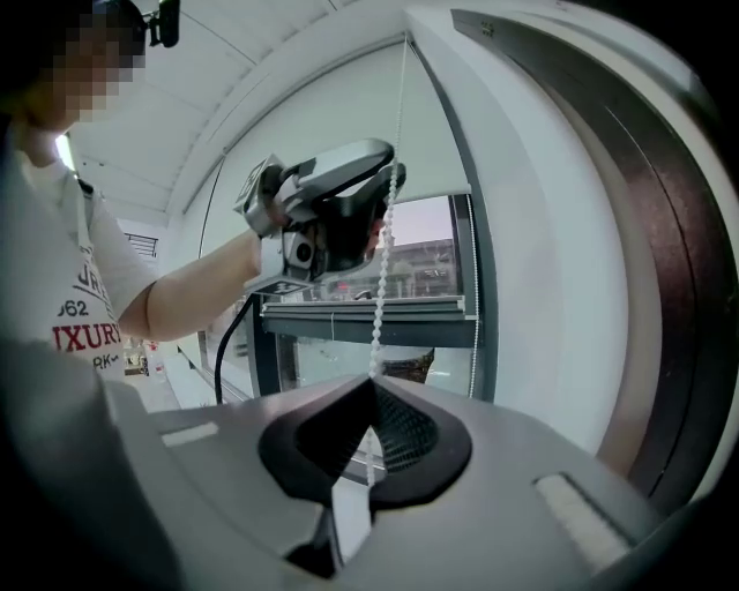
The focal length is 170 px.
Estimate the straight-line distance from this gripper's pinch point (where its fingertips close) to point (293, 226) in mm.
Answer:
147

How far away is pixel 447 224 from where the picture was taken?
45.0 cm

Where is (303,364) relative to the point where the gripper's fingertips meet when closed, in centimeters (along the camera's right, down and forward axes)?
(-32.3, 28.4, 63.6)

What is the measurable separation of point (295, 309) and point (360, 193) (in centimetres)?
57.7

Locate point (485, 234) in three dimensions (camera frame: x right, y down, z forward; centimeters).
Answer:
(26.4, -13.5, 36.1)

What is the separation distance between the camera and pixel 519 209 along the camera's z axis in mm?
314

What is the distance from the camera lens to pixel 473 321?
1.280 feet

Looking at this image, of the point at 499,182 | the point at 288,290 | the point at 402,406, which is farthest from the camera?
the point at 499,182

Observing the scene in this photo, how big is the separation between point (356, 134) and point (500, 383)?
0.83 metres

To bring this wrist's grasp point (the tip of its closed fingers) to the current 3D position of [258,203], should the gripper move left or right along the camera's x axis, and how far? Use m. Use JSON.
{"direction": "left", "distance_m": 0.099}

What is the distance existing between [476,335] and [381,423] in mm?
388

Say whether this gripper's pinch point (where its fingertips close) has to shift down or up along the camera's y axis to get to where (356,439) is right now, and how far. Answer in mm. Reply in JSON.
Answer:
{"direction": "down", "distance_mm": 33}

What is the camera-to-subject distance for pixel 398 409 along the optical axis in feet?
0.24

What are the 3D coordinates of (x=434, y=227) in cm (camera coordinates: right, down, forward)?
(17.5, -18.4, 47.0)

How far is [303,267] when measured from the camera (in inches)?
6.25

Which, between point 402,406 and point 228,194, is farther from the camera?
point 228,194

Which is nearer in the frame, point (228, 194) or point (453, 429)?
point (453, 429)

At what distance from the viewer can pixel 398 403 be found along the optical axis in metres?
0.07

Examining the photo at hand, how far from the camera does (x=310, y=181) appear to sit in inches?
4.89

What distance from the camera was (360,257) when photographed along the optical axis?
171 mm

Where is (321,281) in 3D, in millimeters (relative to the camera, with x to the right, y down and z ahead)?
(-59, -12, 191)

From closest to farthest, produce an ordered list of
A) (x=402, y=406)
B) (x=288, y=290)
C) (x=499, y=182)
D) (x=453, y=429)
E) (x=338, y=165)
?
(x=453, y=429) → (x=402, y=406) → (x=338, y=165) → (x=288, y=290) → (x=499, y=182)

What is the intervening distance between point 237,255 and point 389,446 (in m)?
0.23

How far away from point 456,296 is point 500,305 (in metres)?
0.11

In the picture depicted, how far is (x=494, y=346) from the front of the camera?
349 millimetres

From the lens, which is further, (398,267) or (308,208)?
(398,267)

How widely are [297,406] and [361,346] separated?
1.876 ft
